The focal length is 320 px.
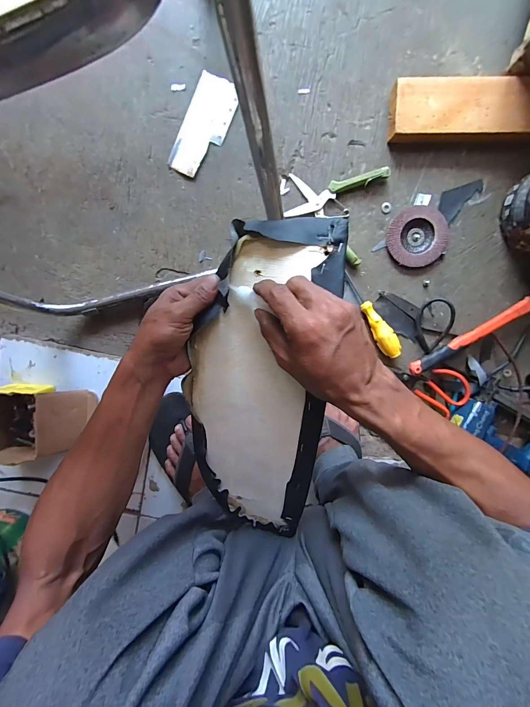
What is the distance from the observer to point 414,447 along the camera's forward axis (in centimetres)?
28.3

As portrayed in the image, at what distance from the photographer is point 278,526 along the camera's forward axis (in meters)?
0.448

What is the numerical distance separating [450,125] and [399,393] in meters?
0.462

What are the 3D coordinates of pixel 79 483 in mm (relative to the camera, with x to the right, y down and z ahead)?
(-189, 132, 325)

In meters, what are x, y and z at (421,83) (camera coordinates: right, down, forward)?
(0.234, -0.404, 0.477)

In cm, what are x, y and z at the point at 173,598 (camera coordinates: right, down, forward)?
(-7.1, 19.1, 24.8)

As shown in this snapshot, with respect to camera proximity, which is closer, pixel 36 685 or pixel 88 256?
pixel 36 685

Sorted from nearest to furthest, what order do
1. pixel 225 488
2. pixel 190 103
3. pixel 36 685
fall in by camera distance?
pixel 36 685
pixel 225 488
pixel 190 103

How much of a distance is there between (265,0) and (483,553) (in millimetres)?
743

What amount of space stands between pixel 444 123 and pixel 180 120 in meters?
0.416

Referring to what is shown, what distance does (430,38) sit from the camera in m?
0.495

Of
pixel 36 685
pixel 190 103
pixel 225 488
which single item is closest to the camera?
pixel 36 685

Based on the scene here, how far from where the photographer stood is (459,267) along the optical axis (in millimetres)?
548

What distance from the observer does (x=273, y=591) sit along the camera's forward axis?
34.3 centimetres

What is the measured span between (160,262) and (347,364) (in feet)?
1.390

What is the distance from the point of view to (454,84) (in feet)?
1.555

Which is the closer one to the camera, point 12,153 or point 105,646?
point 105,646

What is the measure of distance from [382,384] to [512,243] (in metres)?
0.447

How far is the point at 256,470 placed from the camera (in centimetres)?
40.9

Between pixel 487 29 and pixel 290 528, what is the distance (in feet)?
2.663

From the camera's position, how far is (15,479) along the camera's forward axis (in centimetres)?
61.5

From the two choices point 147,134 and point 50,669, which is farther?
point 147,134

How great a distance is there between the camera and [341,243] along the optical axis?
326 mm
